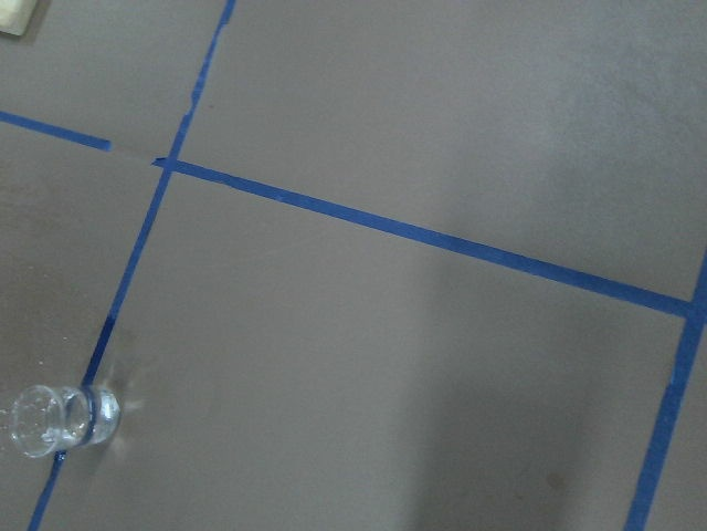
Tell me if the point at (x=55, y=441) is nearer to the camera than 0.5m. yes
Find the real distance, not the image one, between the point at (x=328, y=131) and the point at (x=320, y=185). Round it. 0.04m
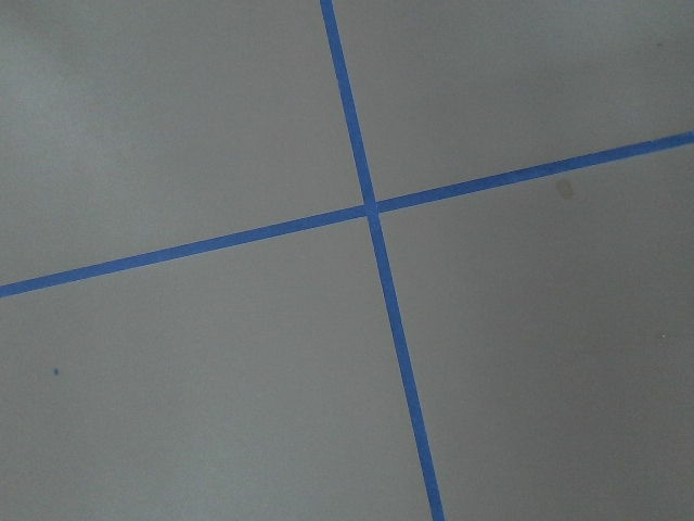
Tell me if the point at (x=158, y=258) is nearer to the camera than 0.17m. no
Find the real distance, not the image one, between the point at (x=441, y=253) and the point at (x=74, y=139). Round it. 0.31m
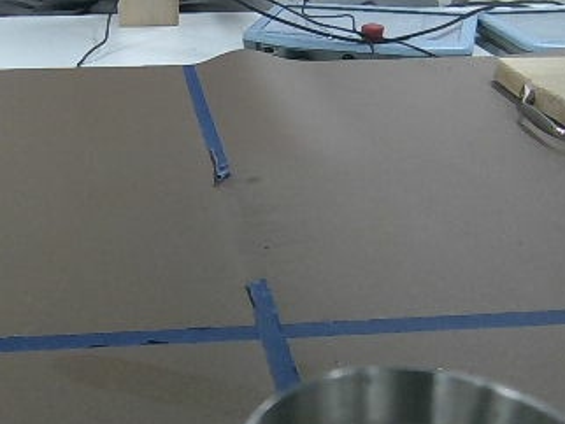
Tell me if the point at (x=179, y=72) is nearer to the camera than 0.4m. no
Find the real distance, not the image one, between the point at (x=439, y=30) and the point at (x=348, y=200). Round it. 0.74m
